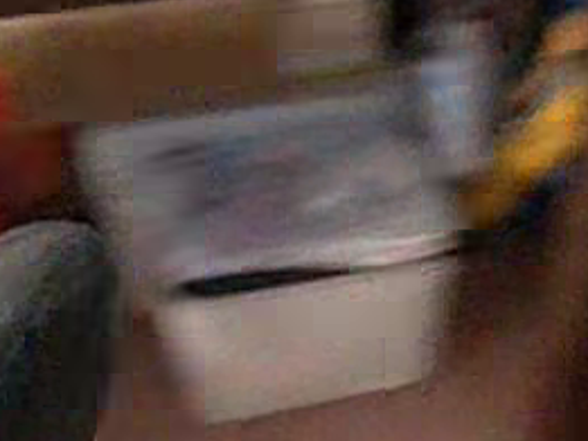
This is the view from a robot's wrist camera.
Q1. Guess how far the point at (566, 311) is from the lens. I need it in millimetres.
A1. 796 mm

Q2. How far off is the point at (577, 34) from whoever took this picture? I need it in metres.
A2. 0.923 m

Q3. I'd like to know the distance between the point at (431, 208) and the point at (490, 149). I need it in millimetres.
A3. 154 mm

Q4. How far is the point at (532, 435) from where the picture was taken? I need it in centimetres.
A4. 91.7 cm

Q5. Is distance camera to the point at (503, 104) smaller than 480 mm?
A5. no

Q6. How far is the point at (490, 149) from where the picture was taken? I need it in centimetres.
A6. 106.2 cm

